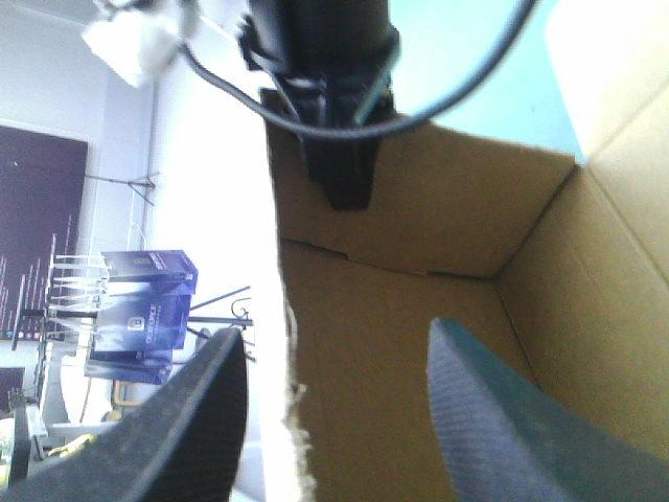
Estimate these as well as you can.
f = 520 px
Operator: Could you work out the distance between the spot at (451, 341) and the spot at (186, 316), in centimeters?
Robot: 275.1 cm.
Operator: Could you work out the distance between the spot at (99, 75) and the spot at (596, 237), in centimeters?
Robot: 418.6 cm.
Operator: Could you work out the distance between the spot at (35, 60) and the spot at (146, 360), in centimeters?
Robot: 232.0 cm.
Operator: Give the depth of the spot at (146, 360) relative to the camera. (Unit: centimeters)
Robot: 277.7 cm.
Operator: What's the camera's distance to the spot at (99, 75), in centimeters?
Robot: 387.9 cm.
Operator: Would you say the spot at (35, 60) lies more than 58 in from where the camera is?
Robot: Yes.
